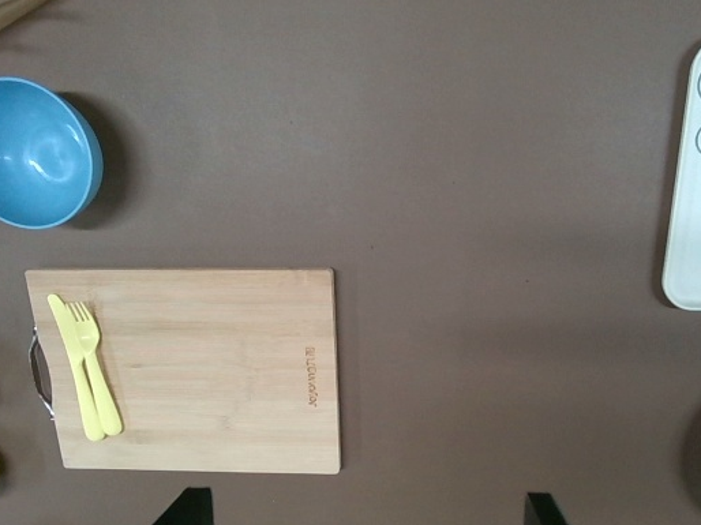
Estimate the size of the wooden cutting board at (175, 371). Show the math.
Real size ≈ 32.4 cm
Endpoints: (49, 371), (336, 371)
Size in the image = 336 − 49 = 287 px
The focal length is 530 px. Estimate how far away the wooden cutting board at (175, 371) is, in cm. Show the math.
Distance from the camera = focal length × real size / size in the image = 530 × 32.4 / 287 = 59.8 cm
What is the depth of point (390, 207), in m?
0.55
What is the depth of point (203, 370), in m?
0.58
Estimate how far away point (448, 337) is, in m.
0.58
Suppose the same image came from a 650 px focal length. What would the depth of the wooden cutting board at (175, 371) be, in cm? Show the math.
Distance from the camera = focal length × real size / size in the image = 650 × 32.4 / 287 = 73.4 cm
